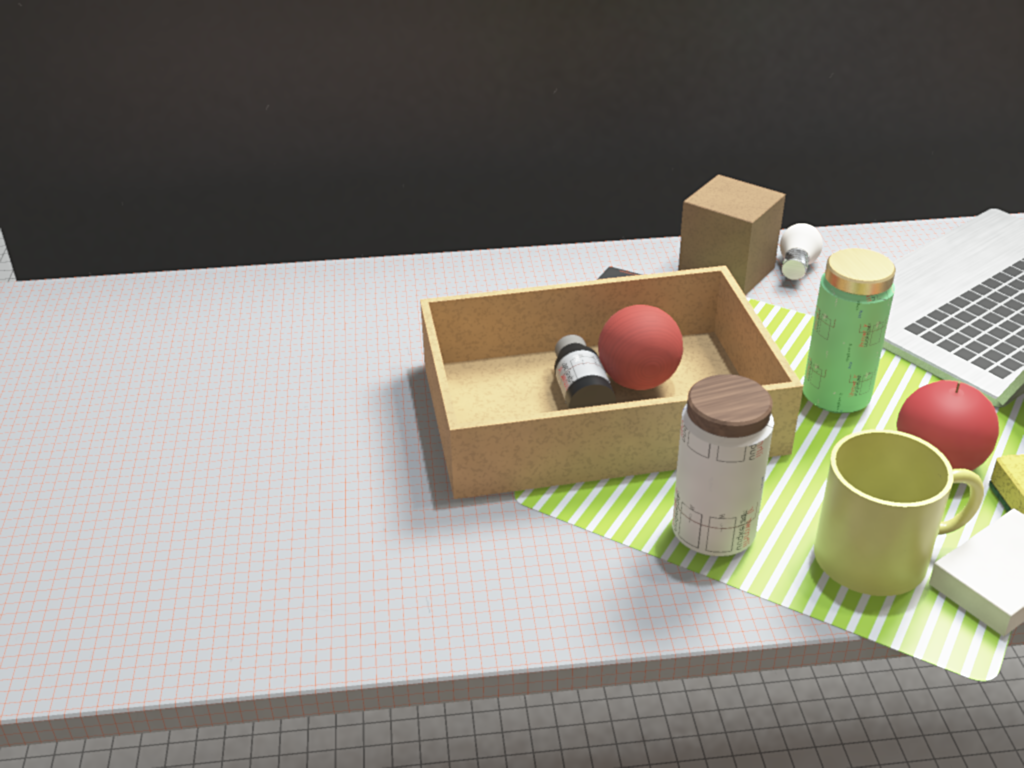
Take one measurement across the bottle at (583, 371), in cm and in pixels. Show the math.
Real size: about 4.2 cm
Edges: (558, 381), (601, 365)
Size in pixels = sqrt((601 - 558)^2 + (381 - 365)^2) = 46 px
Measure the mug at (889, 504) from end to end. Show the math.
Real size: about 12.6 cm
Edges: (839, 582), (929, 444)
Size in pixels = sqrt((929 - 839)^2 + (582 - 444)^2) = 165 px
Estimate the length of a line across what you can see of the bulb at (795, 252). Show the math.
Real size: about 4.2 cm
Edges: (781, 252), (820, 252)
Size in pixels = 820 - 781 = 39 px
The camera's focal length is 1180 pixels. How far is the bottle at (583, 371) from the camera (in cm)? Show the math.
Depth = focal length * real size / size in pixels = 1180 * 4.2 / 46 = 107.7 cm
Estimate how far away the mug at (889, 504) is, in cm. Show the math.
Depth = focal length * real size / size in pixels = 1180 * 12.6 / 165 = 90.1 cm
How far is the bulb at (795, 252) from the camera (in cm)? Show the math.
Depth = focal length * real size / size in pixels = 1180 * 4.2 / 39 = 127.1 cm
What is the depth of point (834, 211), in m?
1.573
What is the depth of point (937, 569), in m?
0.897
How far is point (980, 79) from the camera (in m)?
1.483
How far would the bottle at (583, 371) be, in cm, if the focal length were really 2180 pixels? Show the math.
Depth = focal length * real size / size in pixels = 2180 * 4.2 / 46 = 199.0 cm
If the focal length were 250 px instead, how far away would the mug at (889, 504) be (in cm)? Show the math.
Depth = focal length * real size / size in pixels = 250 * 12.6 / 165 = 19.1 cm
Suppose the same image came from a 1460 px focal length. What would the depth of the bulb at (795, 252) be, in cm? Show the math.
Depth = focal length * real size / size in pixels = 1460 * 4.2 / 39 = 157.2 cm
